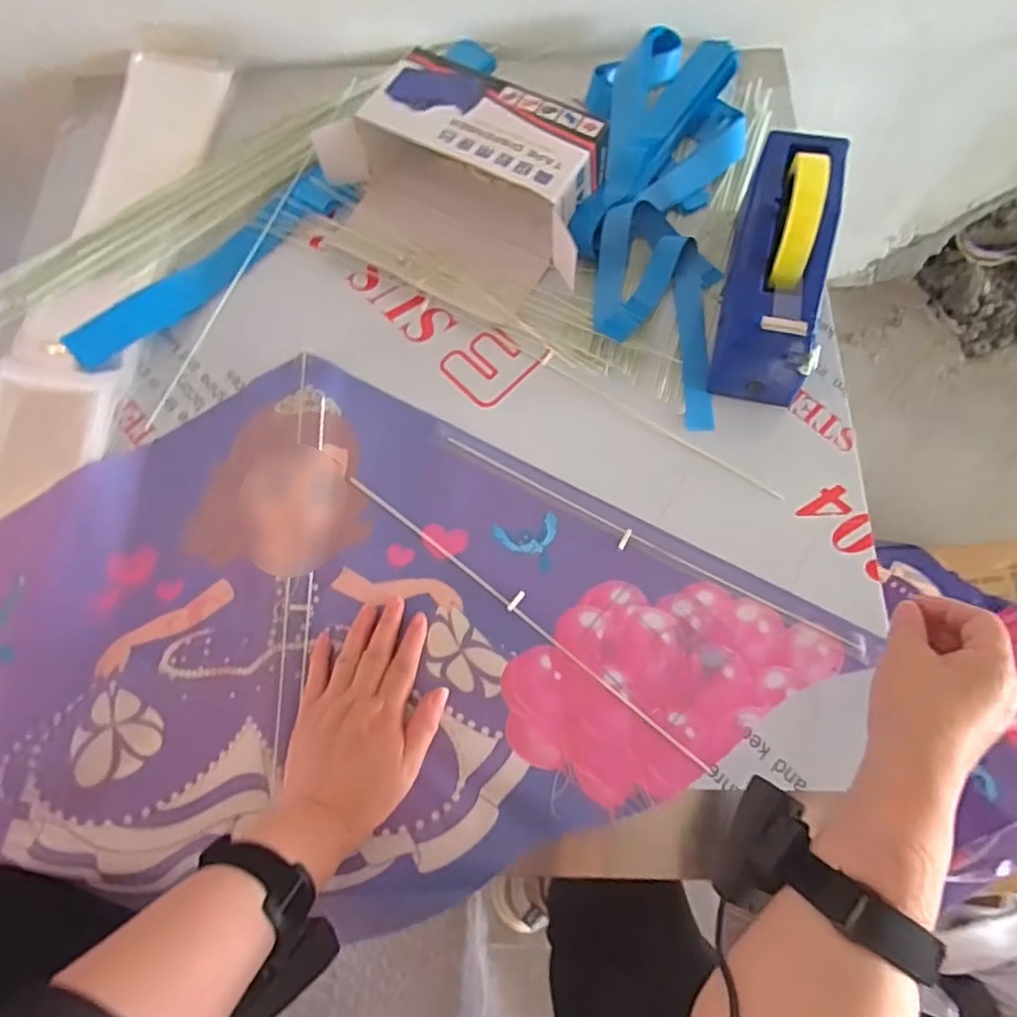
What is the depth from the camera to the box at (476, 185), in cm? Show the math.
Edges: (313, 136), (570, 234)
True size across the line of sight: about 26.0 cm
Size in the image = sqrt((570 - 313)^2 + (234 - 136)^2) = 275 px
Focal length: about 650 px
Depth = focal length * true size / size in the image = 650 * 26.0 / 275 = 61.5 cm
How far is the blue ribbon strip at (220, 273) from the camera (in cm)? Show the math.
Edges: (75, 362), (332, 184)
True size across the line of sight: about 30.2 cm
Size in the image = sqrt((332 - 75)^2 + (362 - 184)^2) = 313 px
Depth = focal length * true size / size in the image = 650 * 30.2 / 313 = 62.7 cm
